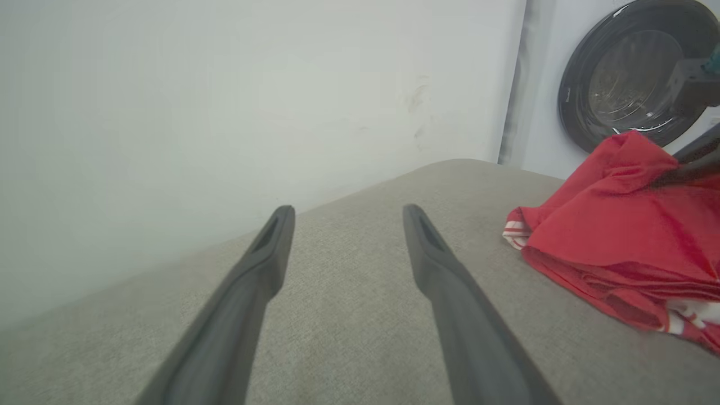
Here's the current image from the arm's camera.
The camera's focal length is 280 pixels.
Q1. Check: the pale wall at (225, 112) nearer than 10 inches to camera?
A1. nope

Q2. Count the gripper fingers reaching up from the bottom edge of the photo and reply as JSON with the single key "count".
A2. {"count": 2}

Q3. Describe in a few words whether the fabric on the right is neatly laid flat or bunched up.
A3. bunched up

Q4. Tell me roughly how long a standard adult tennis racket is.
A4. A standard adult tennis racket is about 69 centimetres (27 inches) long.

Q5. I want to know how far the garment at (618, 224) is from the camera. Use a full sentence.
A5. The garment at (618, 224) lies at roughly 9.5 inches from the camera.

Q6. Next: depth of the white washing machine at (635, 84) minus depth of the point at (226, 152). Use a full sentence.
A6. The offset in depth of the white washing machine at (635, 84) relative to the point at (226, 152) is 12.5 inches.

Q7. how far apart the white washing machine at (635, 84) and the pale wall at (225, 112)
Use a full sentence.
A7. The direct distance between the white washing machine at (635, 84) and the pale wall at (225, 112) works out to 44.3 inches.

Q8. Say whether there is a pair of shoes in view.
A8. No, there are no shoes in view.

